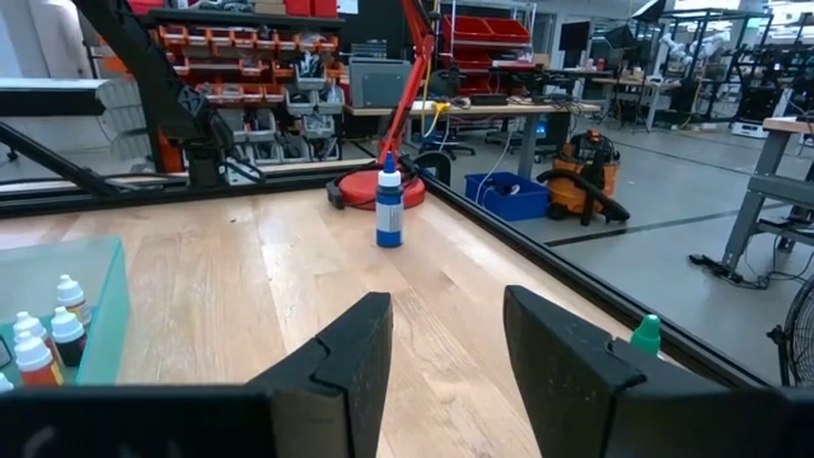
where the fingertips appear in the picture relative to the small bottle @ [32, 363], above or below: above
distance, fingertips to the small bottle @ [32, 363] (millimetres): 279
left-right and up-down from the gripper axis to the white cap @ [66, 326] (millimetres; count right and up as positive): -267, -119
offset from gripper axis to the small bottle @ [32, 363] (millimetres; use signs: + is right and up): -237, -105
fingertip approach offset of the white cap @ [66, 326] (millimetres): 164
